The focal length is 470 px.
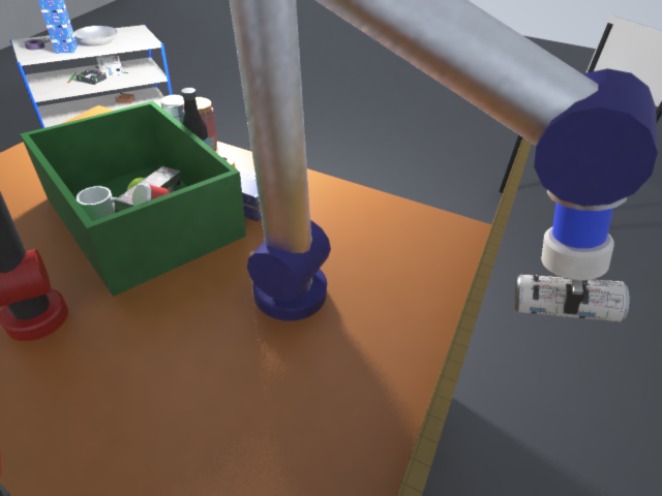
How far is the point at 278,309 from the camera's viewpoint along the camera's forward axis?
85.8cm

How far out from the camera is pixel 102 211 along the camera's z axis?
100.7 centimetres

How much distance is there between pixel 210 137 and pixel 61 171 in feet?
1.236

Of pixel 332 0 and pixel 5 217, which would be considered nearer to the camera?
pixel 332 0

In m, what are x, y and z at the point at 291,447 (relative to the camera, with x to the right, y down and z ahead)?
(-0.059, 0.298, 0.700)

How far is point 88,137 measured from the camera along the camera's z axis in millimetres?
1096

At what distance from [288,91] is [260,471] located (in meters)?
0.535

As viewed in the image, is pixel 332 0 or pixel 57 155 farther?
pixel 57 155

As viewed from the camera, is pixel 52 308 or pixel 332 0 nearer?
pixel 332 0

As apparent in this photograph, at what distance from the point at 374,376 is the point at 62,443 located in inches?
19.10

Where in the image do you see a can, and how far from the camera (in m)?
(553, 296), 0.623 m

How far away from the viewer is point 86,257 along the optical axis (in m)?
0.979

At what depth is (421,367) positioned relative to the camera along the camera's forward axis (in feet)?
2.684

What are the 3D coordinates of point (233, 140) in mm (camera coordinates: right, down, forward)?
(-588, -650, 2827)

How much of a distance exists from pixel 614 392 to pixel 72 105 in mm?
2475

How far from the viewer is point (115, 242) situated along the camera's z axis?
33.13 inches

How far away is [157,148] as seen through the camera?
1.226m

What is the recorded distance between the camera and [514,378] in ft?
5.456
